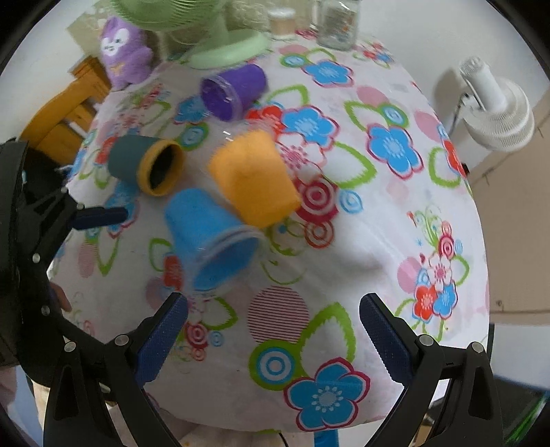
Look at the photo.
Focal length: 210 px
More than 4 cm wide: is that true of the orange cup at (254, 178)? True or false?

True.

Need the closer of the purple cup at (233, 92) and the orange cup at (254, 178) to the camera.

The orange cup.

